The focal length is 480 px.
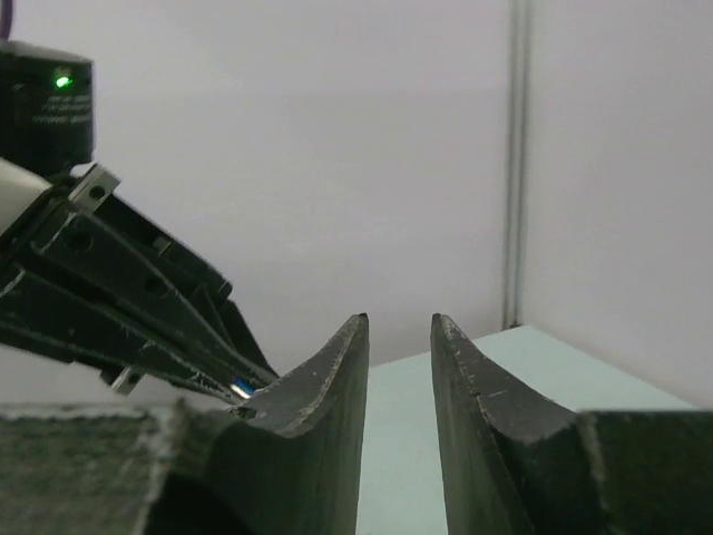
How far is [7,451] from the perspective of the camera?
0.035m

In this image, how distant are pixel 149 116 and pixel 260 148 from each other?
0.488ft

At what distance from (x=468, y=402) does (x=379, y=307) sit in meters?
0.793

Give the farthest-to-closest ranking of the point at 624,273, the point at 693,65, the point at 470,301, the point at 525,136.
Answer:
1. the point at 470,301
2. the point at 525,136
3. the point at 624,273
4. the point at 693,65

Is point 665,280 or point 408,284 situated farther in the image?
point 408,284

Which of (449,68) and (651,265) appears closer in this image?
(651,265)

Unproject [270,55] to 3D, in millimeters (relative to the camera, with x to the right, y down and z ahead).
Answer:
(-121, -303, 698)

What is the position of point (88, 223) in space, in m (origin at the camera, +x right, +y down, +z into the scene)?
(-0.101, -0.017, 0.191)

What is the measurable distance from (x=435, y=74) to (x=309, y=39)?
0.718ft

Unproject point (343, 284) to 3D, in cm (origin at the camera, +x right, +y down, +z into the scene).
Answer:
(-1.9, 3.0, 83.2)

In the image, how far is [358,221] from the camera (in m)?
0.813

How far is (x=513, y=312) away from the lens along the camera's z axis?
971 mm

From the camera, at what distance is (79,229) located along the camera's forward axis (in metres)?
0.190

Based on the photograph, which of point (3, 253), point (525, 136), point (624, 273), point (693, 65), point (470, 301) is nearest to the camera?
point (3, 253)

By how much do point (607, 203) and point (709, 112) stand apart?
0.637ft

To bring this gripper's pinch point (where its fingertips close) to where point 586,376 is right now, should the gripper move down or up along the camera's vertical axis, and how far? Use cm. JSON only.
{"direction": "down", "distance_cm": 15.4}

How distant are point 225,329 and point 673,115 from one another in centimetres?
65.1

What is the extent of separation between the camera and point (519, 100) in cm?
85.5

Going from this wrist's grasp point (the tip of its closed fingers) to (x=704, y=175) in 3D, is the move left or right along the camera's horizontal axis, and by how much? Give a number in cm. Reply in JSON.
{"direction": "right", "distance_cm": 43.8}

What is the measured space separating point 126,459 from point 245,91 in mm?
729

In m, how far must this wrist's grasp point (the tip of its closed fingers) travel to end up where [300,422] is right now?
0.082

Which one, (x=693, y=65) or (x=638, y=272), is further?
(x=638, y=272)

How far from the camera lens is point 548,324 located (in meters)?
0.890

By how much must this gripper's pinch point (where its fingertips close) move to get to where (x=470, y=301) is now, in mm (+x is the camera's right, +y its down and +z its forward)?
(217, 51, 797)

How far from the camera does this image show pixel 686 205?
23.87 inches

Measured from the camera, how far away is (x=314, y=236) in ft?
2.599

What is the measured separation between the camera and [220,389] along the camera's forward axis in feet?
0.692
